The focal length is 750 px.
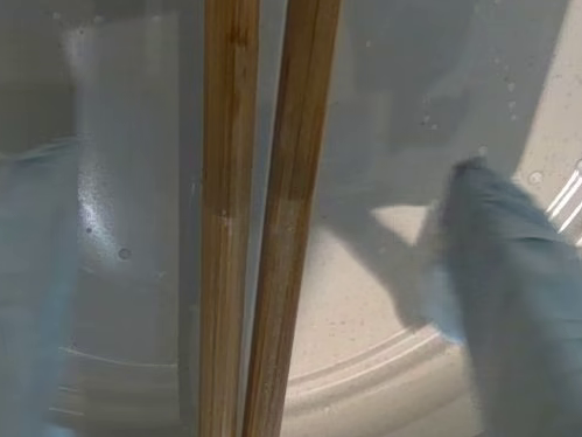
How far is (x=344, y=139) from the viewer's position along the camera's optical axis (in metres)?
0.145

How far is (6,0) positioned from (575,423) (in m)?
0.100

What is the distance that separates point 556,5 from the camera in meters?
0.140

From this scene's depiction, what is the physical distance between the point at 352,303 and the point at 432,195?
0.028 metres

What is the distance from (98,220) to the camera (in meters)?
0.140

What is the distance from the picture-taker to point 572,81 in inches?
5.84

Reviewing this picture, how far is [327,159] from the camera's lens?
0.146 meters

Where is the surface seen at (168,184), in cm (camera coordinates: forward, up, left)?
(13.9, 0.6, 2.3)

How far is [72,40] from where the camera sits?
0.122 metres

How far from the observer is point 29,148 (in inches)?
5.07

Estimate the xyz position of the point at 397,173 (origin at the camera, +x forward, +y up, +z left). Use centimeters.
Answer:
(15.1, 0.9, -2.0)

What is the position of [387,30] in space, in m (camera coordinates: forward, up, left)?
(0.136, 0.033, -0.016)

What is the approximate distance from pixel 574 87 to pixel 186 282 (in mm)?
82

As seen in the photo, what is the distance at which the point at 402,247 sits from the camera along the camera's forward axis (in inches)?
6.29

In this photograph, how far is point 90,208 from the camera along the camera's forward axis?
0.138 meters

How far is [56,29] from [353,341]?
91mm
